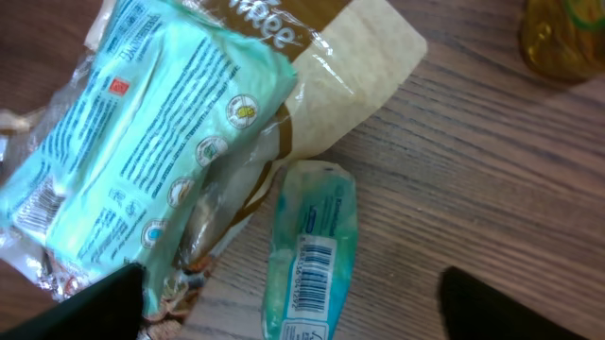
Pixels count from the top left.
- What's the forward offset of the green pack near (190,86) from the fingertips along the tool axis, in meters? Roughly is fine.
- Ignoring sideways offset, the green pack near (190,86) is ahead of the fingertips along the approach axis by 0.04 m.
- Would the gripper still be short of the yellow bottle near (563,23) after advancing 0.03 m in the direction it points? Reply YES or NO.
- YES
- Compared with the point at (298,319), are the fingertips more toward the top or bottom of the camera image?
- The fingertips are closer to the top edge than the point at (298,319).
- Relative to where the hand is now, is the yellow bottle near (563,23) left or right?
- For alignment with the yellow bottle near (563,23), the direction of travel is right.
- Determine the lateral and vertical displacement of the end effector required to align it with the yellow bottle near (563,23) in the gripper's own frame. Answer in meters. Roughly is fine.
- The alignment correction needed for the yellow bottle near (563,23) in the gripper frame is 0.11 m to the right and 0.07 m up.
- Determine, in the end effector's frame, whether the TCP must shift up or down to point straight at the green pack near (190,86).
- In the end effector's frame, pointing straight at the green pack near (190,86) requires the gripper to move up.
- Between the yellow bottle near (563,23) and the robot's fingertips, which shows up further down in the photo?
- In the photo, the robot's fingertips appear further down.
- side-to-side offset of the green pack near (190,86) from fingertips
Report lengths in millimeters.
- For the fingers to line up with the green pack near (190,86), the hand should shift 41 mm to the left.
